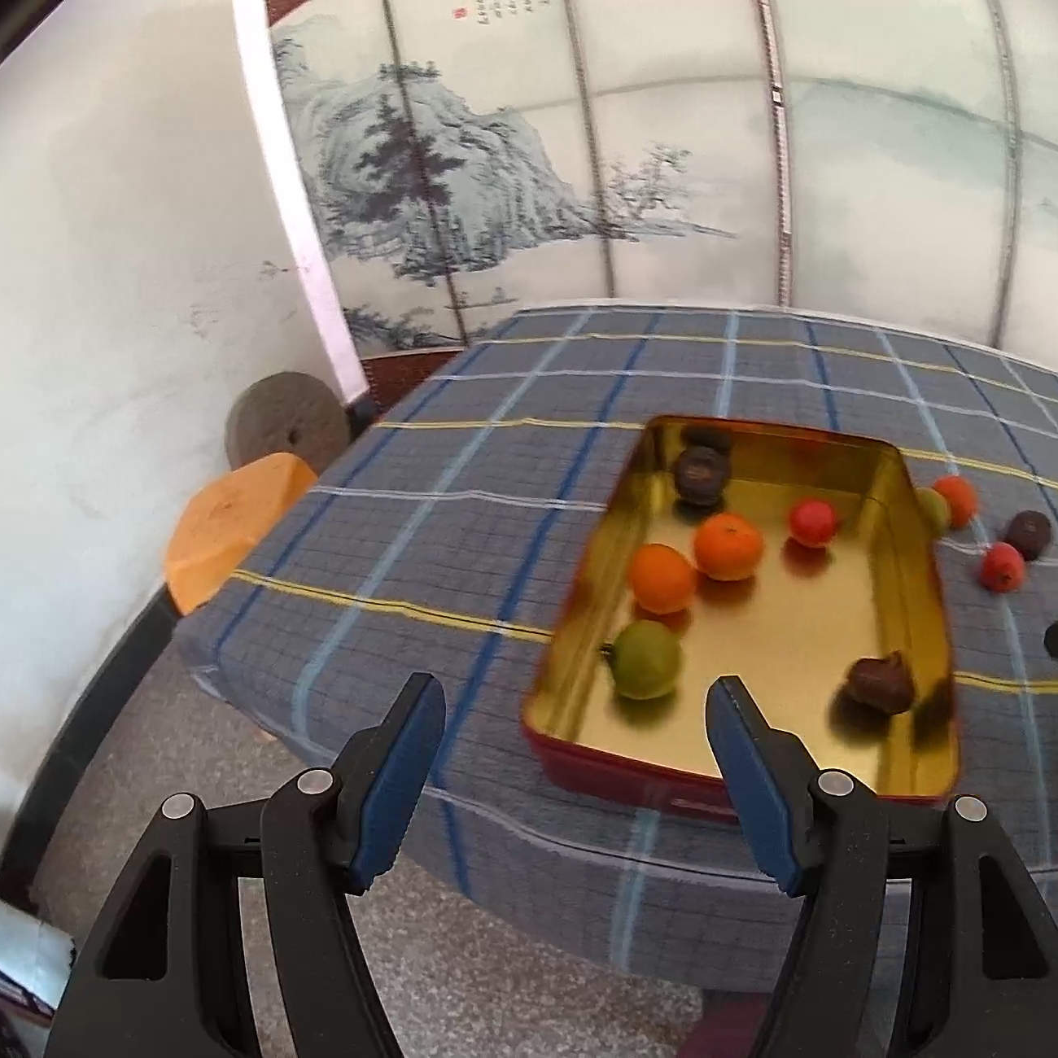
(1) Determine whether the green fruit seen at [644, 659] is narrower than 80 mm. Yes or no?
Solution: Yes.
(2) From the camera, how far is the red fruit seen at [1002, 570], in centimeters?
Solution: 22.2 cm or so.
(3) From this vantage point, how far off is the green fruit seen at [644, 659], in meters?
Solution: The depth is 0.216 m.
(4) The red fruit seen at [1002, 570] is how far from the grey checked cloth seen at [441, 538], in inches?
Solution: About 14.8 in.
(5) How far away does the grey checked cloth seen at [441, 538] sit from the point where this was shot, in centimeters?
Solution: The depth is 34.3 cm.
